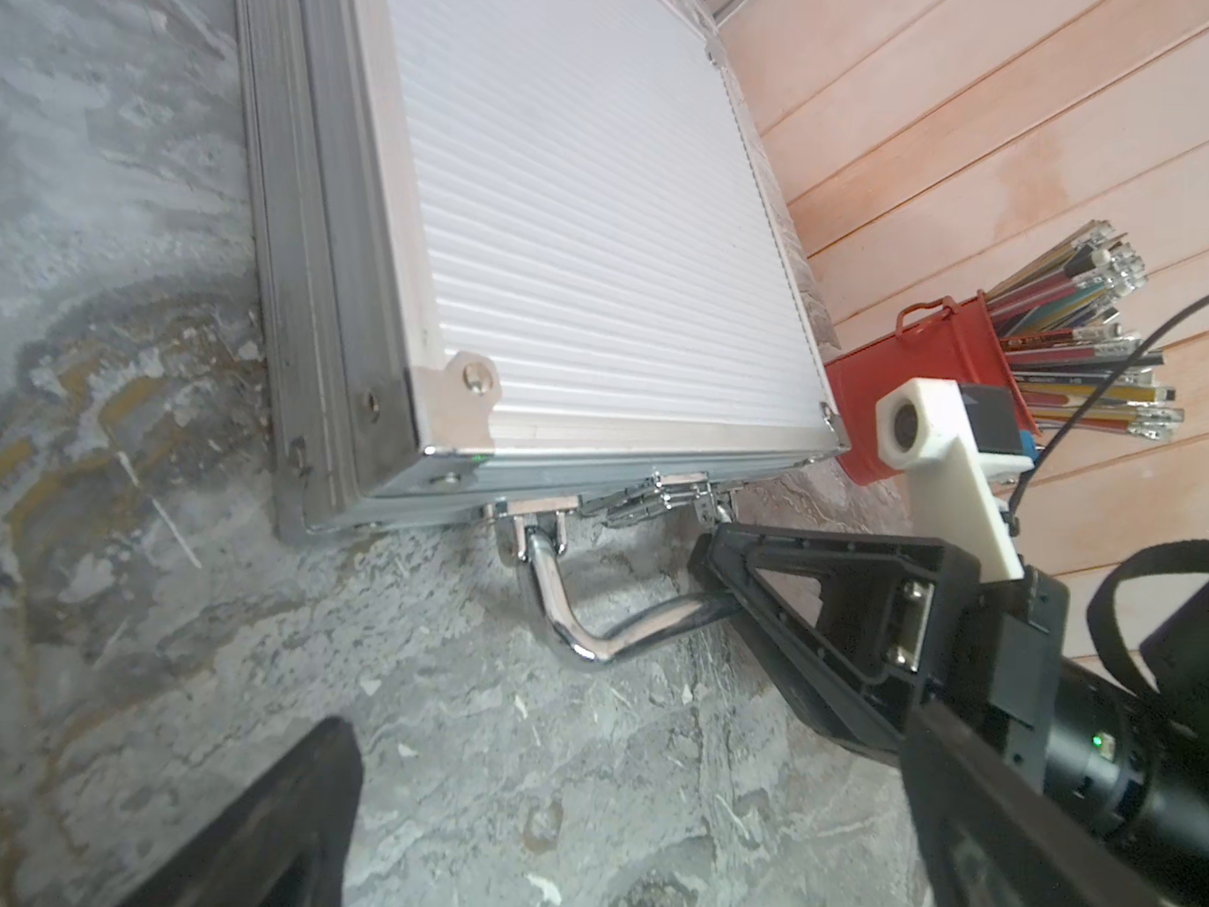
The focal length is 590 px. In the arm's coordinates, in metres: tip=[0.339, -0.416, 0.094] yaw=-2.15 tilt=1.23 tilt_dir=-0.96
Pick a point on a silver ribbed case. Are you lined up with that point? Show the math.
Silver ribbed case: pixel (534, 302)
Where the gripper would land if lowered straight down: (397, 767)
Offset right in the picture ~ -0.021 m, after correcting for the viewing angle (in raw pixels, the point is right of the landing spot)
Offset up in the picture ~ 0.083 m
Picture right, in the arm's axes = (cos(yaw), sin(yaw)) = (cos(-2.15), sin(-2.15)) = (-0.547, -0.837)
Picture up, in the arm's axes = (-sin(yaw), cos(yaw)) = (0.837, -0.547)
Move = offset right * picture right + offset up * picture up = -0.021 * (-0.547, -0.837) + 0.083 * (0.837, -0.547) = (0.081, -0.028) m
Goal = tip + move = (0.339, -0.416) + (0.081, -0.028) = (0.420, -0.444) m
Distance to move = sqrt(0.081**2 + (-0.028)**2) = 0.086 m
Lined up (within 0.02 m)? 0.086 >= 0.02, so no
